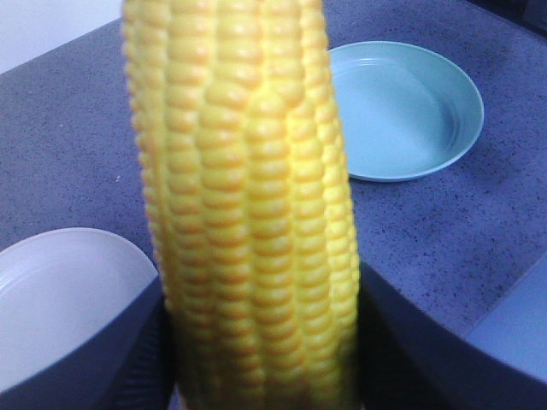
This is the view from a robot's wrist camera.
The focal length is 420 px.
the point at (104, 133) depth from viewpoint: 478 mm
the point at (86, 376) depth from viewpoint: 70 mm
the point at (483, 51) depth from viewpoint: 502 mm
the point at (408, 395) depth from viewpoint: 62 mm
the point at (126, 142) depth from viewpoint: 467 mm
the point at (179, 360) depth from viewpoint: 89 mm
